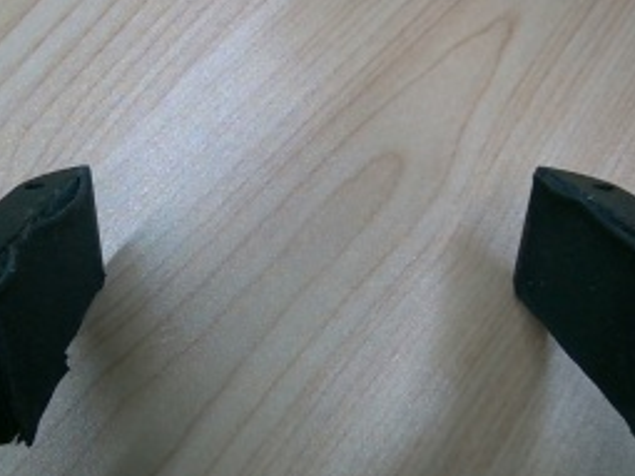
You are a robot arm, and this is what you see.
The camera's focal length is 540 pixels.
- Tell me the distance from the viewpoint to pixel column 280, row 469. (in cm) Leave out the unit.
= 9.0
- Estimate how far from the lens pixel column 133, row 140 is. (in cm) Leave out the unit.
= 11.0
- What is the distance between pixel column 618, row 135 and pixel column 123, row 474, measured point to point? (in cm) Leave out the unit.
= 11.9
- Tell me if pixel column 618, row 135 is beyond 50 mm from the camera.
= yes
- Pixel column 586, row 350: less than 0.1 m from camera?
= yes
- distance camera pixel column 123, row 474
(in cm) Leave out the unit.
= 8.8
